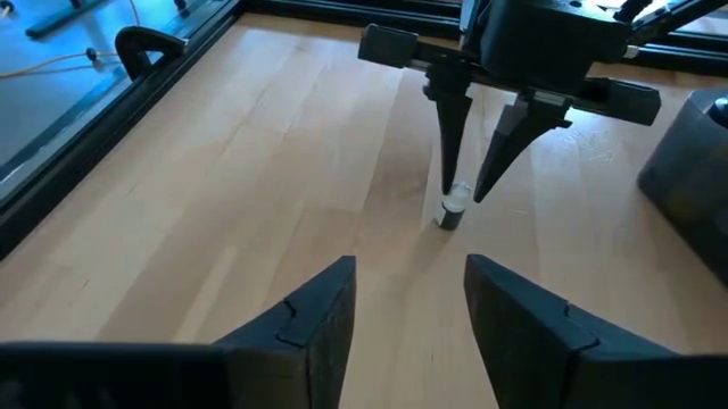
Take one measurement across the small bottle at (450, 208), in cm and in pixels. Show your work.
Real size ≈ 4.0 cm
Edge pixels: (441, 228), (464, 183)
Size in the image = √((464 - 441)² + (228 - 183)²) = 51 px
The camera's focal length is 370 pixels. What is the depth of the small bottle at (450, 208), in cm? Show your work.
Distance from the camera = focal length · real size / size in the image = 370 · 4.0 / 51 = 29.0 cm
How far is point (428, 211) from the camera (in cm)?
30.8
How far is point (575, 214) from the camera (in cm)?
31.3
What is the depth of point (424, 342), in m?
0.24
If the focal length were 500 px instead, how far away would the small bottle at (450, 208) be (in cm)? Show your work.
Distance from the camera = focal length · real size / size in the image = 500 · 4.0 / 51 = 39.2 cm
